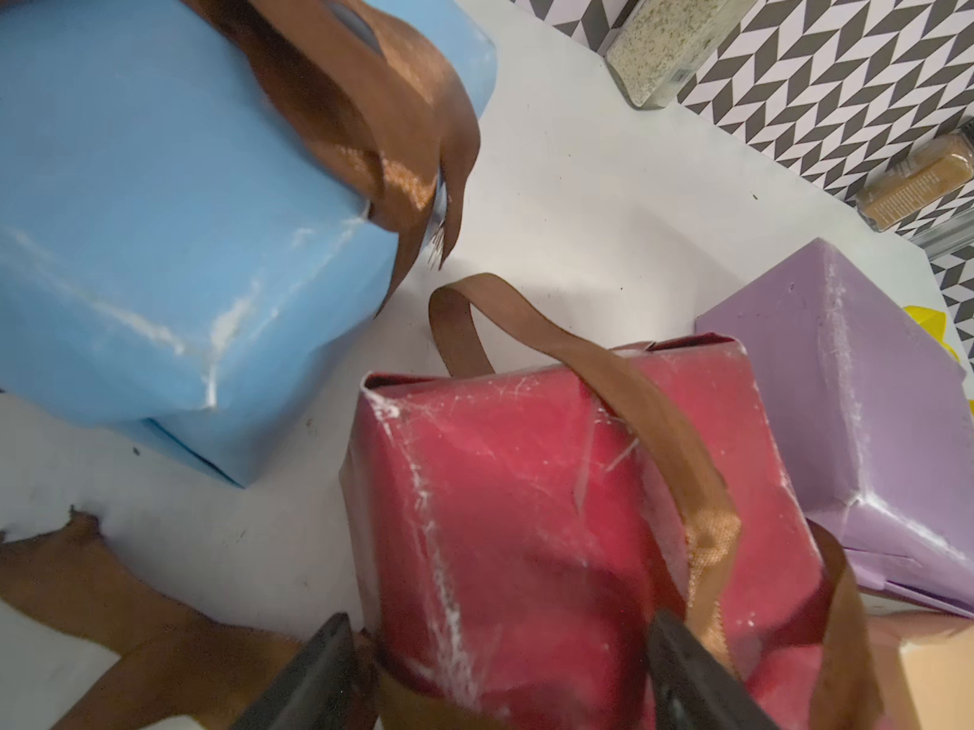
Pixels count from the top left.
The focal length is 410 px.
So in this frame, is the lilac box @ (864, 399) off to the left or the right of the gripper? -> Right.
I need the lilac box @ (864, 399) at the dark red paper-wrapped gift box @ (519, 533). Do I move it left or right in the picture? -> Left.
With respect to the camera, is the lilac box @ (864, 399) moved farther or closer when it's brought to the dark red paper-wrapped gift box @ (519, 533)? -> Closer.
